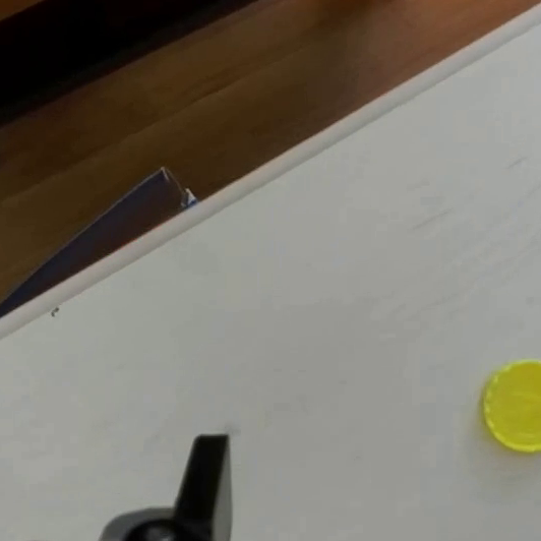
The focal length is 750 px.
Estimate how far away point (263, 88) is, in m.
0.888
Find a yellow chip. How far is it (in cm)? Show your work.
Pixel: (527, 391)
Edges: (528, 360), (528, 452)
Apparent span = 452 - 360 = 92 px
Actual span ≈ 3.1 cm
Distance = focal length · actual span / apparent span = 750 · 3.1 / 92 = 25.3 cm
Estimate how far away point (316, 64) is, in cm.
88.9
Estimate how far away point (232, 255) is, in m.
0.250
